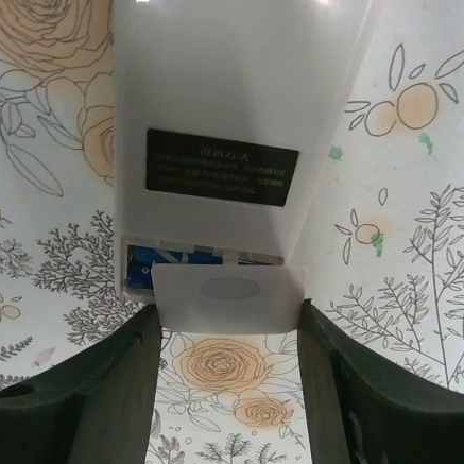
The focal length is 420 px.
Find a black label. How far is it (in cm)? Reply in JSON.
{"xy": [190, 165], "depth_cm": 10.4}
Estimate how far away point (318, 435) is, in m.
0.107
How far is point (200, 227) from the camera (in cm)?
11.8
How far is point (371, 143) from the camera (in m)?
0.120
